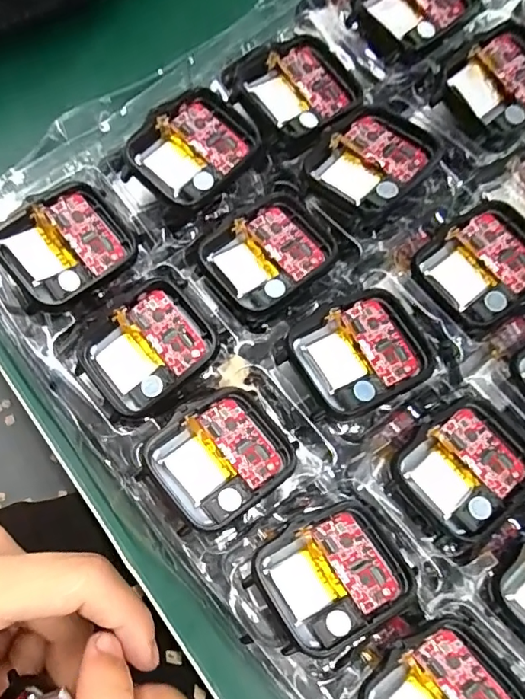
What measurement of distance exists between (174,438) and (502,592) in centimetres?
11.5

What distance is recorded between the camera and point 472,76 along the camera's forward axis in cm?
23.3

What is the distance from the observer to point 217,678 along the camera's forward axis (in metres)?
0.187

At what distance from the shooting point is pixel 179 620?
0.194 metres

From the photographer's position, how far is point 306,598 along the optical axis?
146 mm

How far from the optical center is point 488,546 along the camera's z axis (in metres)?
0.161

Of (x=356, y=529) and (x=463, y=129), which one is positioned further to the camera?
(x=463, y=129)

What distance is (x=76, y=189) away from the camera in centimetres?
19.6

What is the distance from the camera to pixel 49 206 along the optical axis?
0.190 m

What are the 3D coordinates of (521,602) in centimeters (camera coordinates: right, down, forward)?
(8.1, 8.1, 15.7)

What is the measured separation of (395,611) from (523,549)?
4.8cm

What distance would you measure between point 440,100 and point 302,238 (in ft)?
0.248

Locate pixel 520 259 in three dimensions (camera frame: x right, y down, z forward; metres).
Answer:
(0.088, -0.027, 0.205)

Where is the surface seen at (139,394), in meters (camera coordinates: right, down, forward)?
(-0.043, 0.017, 0.173)

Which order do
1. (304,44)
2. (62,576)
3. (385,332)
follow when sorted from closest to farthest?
1. (62,576)
2. (385,332)
3. (304,44)

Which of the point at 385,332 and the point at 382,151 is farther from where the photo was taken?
the point at 382,151

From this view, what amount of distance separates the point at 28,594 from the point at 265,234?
150 millimetres

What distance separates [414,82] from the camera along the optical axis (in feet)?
0.770

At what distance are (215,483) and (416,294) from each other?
0.098 m

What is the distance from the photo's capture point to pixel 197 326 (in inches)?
7.12

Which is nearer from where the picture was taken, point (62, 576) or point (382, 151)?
point (62, 576)

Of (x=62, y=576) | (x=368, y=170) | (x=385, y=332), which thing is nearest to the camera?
(x=62, y=576)

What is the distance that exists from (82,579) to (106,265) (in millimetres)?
110
